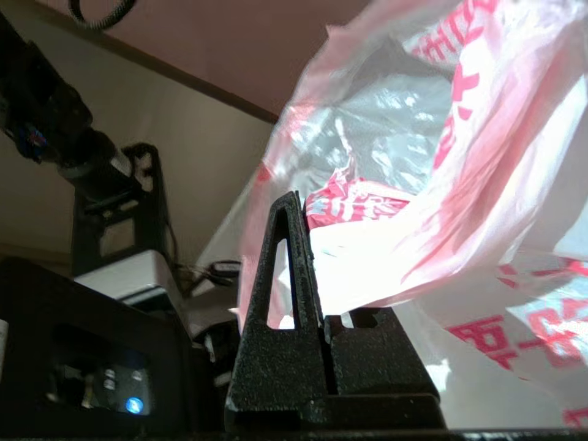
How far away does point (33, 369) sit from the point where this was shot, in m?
0.258 m.

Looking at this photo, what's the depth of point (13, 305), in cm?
25.7 cm.

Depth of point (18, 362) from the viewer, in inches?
9.8 in.

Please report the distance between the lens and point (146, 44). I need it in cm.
61.4 cm.

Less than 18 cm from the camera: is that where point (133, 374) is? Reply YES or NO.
NO.

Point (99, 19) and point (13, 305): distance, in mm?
484 mm.

